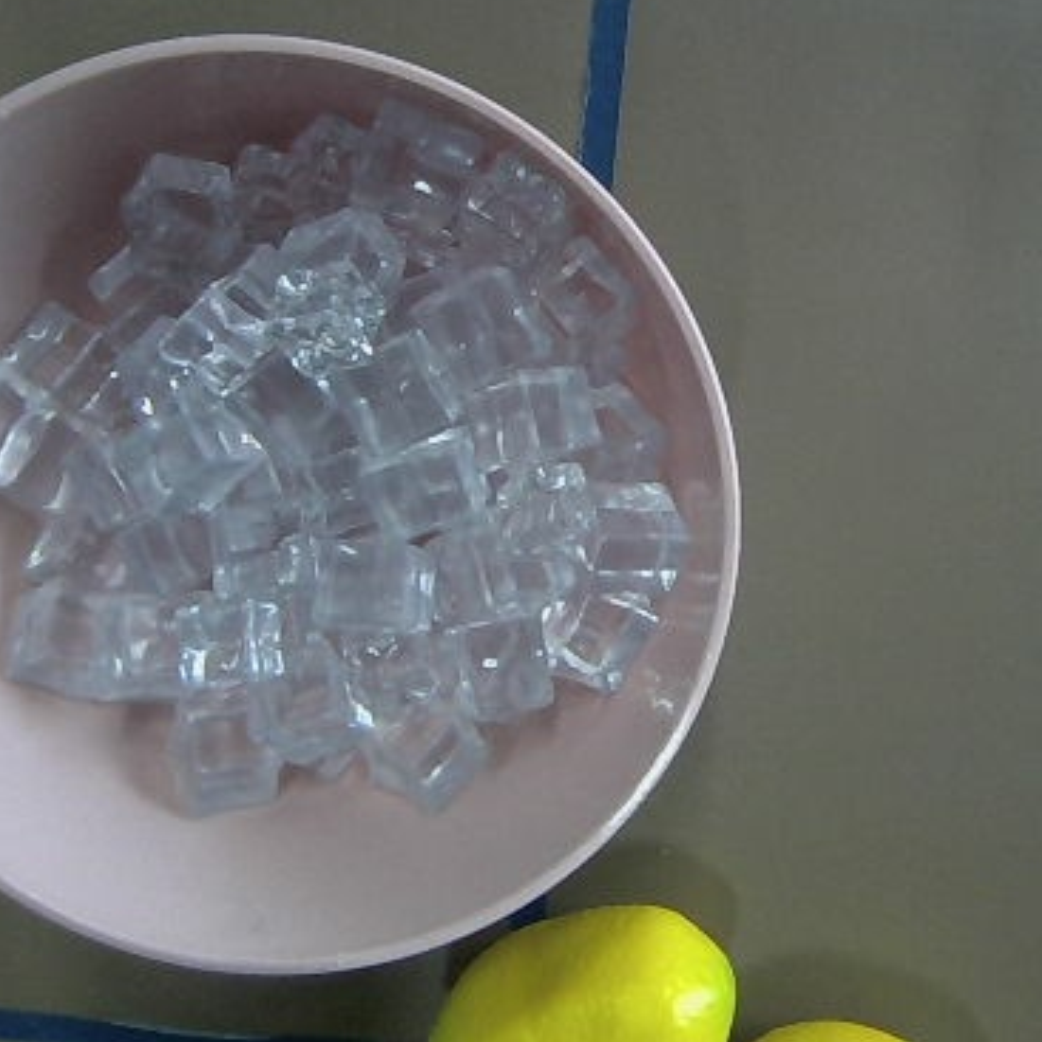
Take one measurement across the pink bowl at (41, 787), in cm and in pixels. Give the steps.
Actual span ≈ 20.0 cm
Edge pixels: (266, 38), (266, 972)
Span in the image = 972 − 38 = 934 px
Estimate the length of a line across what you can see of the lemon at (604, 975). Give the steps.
Actual span ≈ 7.4 cm
Edge pixels: (464, 975), (731, 975)
Span in the image = 731 − 464 = 267 px
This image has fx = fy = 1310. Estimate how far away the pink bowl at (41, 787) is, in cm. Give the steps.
Depth = focal length × actual span ÷ span in the image = 1310 × 20.0 ÷ 934 = 28.1 cm
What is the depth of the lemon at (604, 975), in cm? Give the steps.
Depth = focal length × actual span ÷ span in the image = 1310 × 7.4 ÷ 267 = 36.3 cm
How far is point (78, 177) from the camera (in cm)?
30.5
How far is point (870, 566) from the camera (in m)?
0.38
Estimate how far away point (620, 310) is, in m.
0.31
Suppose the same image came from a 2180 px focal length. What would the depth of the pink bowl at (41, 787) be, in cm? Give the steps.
Depth = focal length × actual span ÷ span in the image = 2180 × 20.0 ÷ 934 = 46.7 cm
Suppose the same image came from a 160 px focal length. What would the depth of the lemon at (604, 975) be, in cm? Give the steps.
Depth = focal length × actual span ÷ span in the image = 160 × 7.4 ÷ 267 = 4.4 cm
